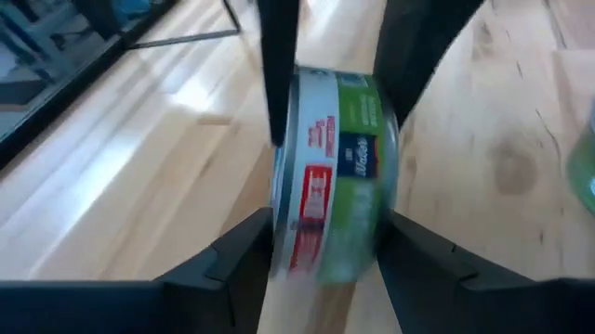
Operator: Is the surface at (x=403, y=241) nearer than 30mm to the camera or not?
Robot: no
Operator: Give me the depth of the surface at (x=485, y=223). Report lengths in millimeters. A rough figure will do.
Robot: 144mm
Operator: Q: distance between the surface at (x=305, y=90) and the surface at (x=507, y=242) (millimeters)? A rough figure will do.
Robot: 118mm
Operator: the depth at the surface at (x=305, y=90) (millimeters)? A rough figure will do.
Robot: 91mm
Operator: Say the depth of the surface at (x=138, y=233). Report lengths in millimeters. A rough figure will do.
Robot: 208mm
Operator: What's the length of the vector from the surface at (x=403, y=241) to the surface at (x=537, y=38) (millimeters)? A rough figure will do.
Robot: 222mm
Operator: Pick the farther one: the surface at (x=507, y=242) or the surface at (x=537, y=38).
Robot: the surface at (x=537, y=38)
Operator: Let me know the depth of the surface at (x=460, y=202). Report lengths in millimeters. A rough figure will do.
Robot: 154mm
